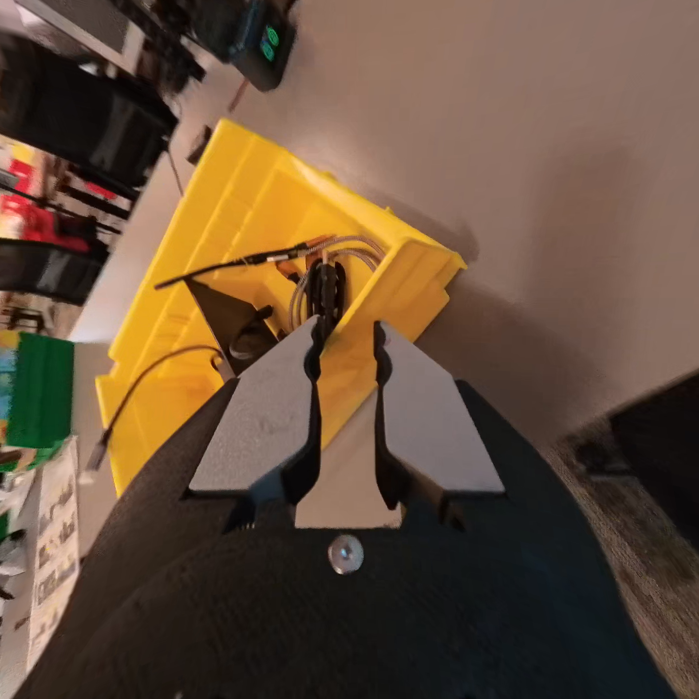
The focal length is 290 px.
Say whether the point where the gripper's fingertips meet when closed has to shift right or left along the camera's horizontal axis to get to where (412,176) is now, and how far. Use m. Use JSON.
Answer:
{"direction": "right", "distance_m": 0.052}

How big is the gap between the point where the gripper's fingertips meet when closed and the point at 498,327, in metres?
0.102

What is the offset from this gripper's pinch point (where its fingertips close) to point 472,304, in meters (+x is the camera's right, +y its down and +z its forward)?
(0.084, -0.015, 0.047)

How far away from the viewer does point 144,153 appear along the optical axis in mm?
1728

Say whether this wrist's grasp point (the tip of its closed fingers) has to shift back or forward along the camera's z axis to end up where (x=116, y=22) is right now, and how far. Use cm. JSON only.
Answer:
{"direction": "forward", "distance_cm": 38.0}

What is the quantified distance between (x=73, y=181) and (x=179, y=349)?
3669 mm

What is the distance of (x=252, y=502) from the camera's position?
6.3 cm

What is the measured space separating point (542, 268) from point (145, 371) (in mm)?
346

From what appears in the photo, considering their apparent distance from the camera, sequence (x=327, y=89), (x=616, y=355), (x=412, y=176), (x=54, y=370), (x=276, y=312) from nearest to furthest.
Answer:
1. (x=616, y=355)
2. (x=412, y=176)
3. (x=276, y=312)
4. (x=327, y=89)
5. (x=54, y=370)

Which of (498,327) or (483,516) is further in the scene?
(498,327)

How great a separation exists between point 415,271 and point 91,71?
7.423 feet

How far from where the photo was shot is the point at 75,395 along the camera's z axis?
70.8 centimetres

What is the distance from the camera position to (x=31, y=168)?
82.55 inches

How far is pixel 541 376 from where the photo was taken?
0.170 metres

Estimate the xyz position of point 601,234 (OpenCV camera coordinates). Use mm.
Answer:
(141, -64, 164)

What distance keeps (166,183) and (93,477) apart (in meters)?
0.575

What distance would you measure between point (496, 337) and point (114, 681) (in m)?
0.201

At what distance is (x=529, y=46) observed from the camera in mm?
201

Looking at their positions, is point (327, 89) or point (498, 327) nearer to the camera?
point (498, 327)

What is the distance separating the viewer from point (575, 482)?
2.363 feet

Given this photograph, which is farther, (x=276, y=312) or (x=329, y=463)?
(x=276, y=312)

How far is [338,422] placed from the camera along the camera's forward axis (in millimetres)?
215

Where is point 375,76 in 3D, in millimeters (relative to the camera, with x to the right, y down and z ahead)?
(25, -262, 282)

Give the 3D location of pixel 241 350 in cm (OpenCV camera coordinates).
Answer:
(-8.6, 0.1, 23.3)

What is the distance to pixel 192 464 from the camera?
0.224ft

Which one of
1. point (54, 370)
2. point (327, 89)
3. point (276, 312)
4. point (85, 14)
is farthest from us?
point (54, 370)

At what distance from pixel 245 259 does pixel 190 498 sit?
0.241 meters
